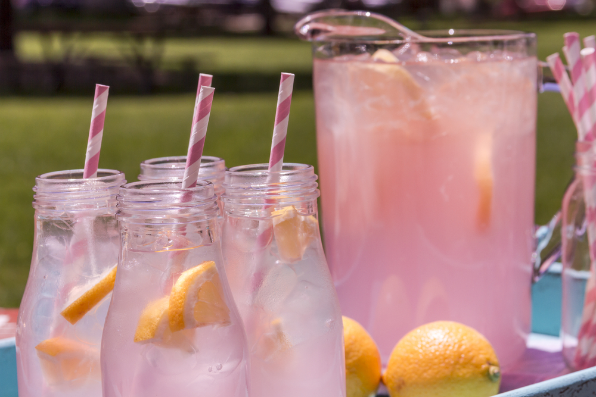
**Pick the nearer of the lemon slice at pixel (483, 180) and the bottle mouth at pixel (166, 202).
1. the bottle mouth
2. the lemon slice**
1.

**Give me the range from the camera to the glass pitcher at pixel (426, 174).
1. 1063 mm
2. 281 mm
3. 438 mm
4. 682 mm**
4.

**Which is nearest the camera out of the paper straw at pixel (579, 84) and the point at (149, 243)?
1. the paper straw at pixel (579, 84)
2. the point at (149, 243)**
2.

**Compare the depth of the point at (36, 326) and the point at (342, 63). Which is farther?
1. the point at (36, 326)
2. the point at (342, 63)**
2.

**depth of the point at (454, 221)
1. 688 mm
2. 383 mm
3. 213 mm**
1.

